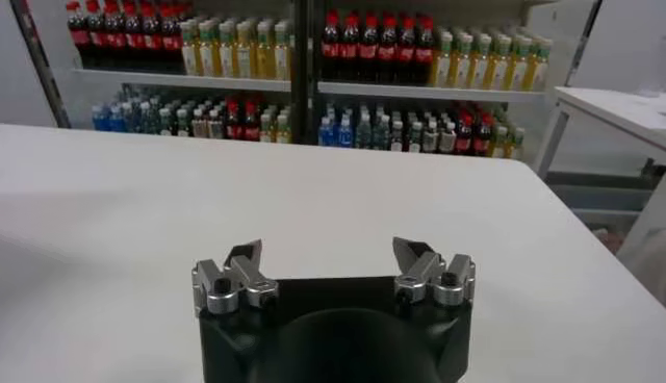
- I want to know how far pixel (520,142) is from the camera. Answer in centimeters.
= 140.6
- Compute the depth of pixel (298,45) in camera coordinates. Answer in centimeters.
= 119.9
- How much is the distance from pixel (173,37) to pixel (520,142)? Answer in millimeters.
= 1430
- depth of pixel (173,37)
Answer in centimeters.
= 130.0
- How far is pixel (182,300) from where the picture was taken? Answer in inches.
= 12.2
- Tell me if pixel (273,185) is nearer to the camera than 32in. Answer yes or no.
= Yes.
